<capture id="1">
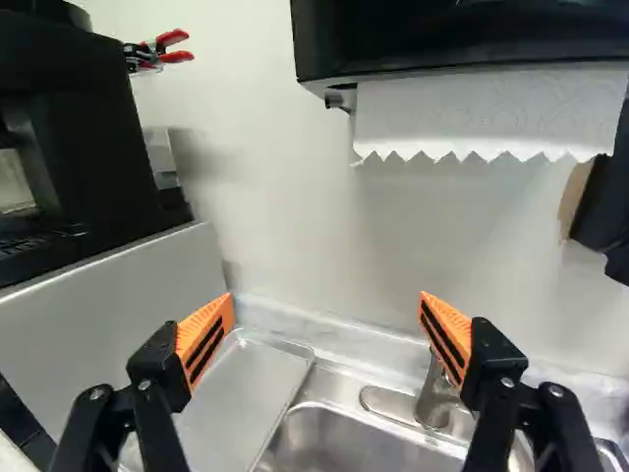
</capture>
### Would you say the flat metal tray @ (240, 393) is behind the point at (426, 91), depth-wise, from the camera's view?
yes

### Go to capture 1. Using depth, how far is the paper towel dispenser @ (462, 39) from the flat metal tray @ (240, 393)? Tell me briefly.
My estimate is 607 mm.

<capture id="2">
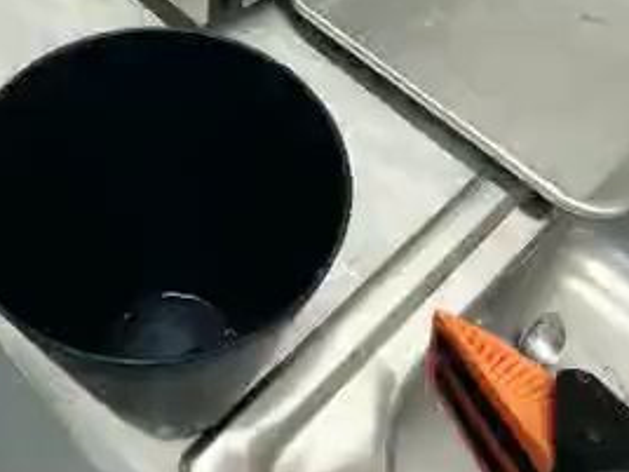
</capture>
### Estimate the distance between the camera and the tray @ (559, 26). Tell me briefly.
Close to 420 mm.

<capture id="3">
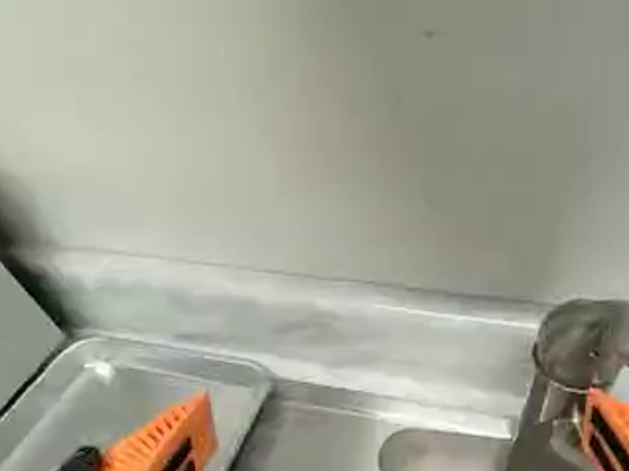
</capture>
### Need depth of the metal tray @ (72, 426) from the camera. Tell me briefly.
It's roughly 479 mm from the lens.

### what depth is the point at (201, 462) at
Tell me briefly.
I'd estimate 175 mm.

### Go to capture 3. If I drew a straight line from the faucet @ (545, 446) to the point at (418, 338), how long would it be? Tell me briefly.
Close to 151 mm.

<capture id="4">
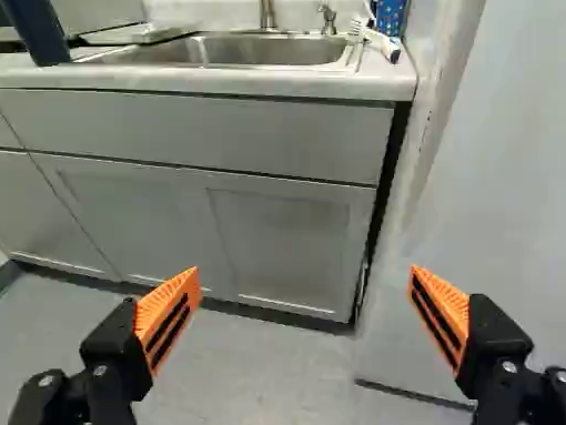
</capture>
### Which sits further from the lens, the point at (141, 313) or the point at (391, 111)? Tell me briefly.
The point at (391, 111) is more distant.

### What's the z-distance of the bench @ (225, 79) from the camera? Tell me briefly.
Roughly 487 mm.

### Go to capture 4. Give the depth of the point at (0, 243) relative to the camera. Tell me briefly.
I'd say 1097 mm.

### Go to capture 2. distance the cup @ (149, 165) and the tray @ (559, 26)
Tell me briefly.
Straight line: 334 mm.

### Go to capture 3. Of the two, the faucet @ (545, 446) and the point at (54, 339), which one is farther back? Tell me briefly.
The point at (54, 339), I'd say.

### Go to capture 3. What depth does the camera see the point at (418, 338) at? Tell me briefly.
395 mm or so.

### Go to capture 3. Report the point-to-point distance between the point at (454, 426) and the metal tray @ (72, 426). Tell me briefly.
365 mm or so.

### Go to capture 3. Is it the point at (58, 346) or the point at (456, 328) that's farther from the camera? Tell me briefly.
The point at (58, 346), it's more distant.

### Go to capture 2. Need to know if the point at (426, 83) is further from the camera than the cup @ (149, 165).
yes

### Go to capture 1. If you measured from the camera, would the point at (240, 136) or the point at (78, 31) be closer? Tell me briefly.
Going with the point at (78, 31).

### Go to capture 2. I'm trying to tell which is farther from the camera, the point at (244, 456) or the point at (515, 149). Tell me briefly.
The point at (515, 149) is more distant.

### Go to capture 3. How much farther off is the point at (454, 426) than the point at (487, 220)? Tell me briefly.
53 mm farther.

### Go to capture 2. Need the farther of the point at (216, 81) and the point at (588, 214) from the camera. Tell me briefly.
It's the point at (588, 214).

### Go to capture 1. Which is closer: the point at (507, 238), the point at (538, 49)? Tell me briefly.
It looks like the point at (538, 49) is nearer.

